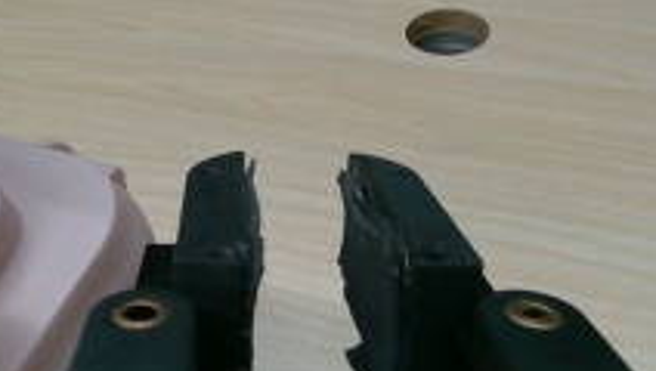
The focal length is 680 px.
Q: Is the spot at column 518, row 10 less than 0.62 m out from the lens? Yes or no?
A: yes
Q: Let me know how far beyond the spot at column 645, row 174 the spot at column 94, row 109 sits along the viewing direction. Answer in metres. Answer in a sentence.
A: The spot at column 94, row 109 sits deeper in the scene than the spot at column 645, row 174, by 0.071 m.
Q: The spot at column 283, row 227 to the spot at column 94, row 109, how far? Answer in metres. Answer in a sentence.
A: In the real scene, the spot at column 283, row 227 and the spot at column 94, row 109 are separated by 0.158 m, point to point.
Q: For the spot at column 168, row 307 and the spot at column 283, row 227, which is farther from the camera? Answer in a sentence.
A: From the camera's viewpoint, the farther of the spot at column 168, row 307 and the spot at column 283, row 227 is the spot at column 283, row 227.
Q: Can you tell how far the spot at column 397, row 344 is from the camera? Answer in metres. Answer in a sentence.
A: The camera's distance to the spot at column 397, row 344 comes out to 0.080 m.
